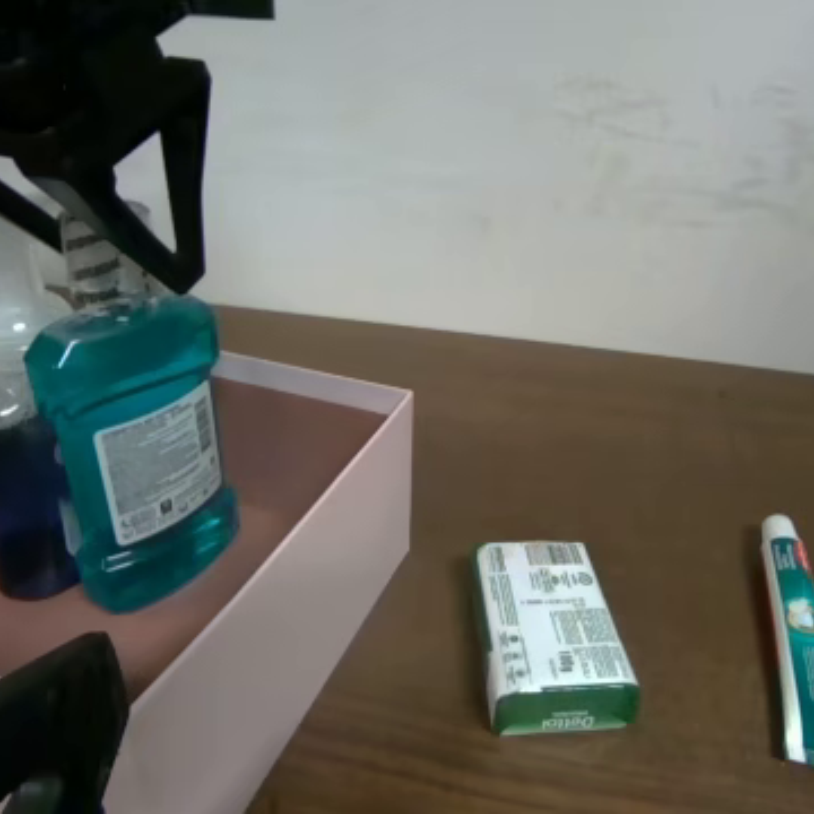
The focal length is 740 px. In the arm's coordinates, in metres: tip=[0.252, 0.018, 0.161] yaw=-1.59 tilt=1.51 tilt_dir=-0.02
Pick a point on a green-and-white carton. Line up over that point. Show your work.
Green-and-white carton: pixel (559, 670)
Where the gripper would land: below the image
Gap right in the image ≈ 0.041 m
Gap up in the image ≈ 0.133 m
Image right, in the arm's axes = (cos(yaw), sin(yaw)) = (cos(-1.59), sin(-1.59)) = (-0.019, -1.000)
Image up, in the arm's axes = (-sin(yaw), cos(yaw)) = (1.000, -0.019)
Move = gap right · image right + gap up · image up = 0.041 · (-0.019, -1.000) + 0.133 · (1.000, -0.019) = (0.132, -0.044) m
New position = tip + move = (0.252, 0.018) + (0.132, -0.044) = (0.384, -0.026) m
Distance to move = √(0.132² + (-0.044)²) = 0.139 m
Already lined up (within 0.02 m)? 0.139 ≥ 0.02, so no
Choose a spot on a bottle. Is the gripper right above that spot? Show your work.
Bottle: pixel (123, 360)
Where the gripper would land: below the image
Gap right in the image ≈ -0.134 m
Gap up in the image ≈ 0.185 m
Image right, in the arm's axes = (cos(yaw), sin(yaw)) = (cos(-1.59), sin(-1.59)) = (-0.019, -1.000)
Image up, in the arm's axes = (-sin(yaw), cos(yaw)) = (1.000, -0.019)
Move = gap right · image right + gap up · image up = -0.134 · (-0.019, -1.000) + 0.185 · (1.000, -0.019) = (0.188, 0.130) m
New position = tip + move = (0.252, 0.018) + (0.188, 0.130) = (0.440, 0.148) m
Distance to move = √(0.188² + 0.130²) = 0.229 m
Lined up (within 0.02 m)? 0.229 ≥ 0.02, so no
